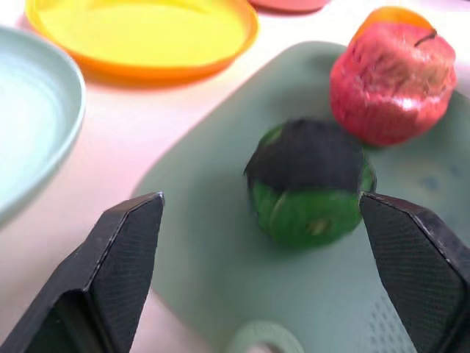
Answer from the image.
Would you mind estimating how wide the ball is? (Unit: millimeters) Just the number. 56
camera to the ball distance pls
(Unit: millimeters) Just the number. 120
